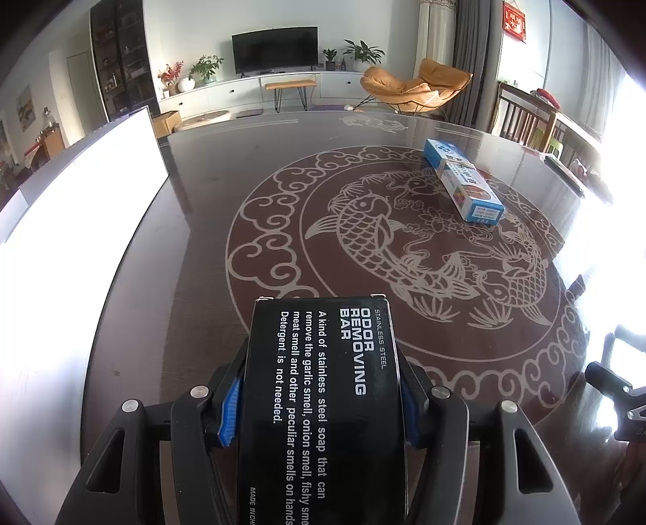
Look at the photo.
Q1. Answer this for the image: the carp medallion located at (405, 250) closer to the camera than the spot at (405, 305)? Write 1 for yes and 0 for no. Answer can't see it if you can't see it.
A1. 0

Q2. What distance is the black box from the camera at? Roughly is fine. Answer can't see it if you can't see it.
A2. Approximately 3 in.

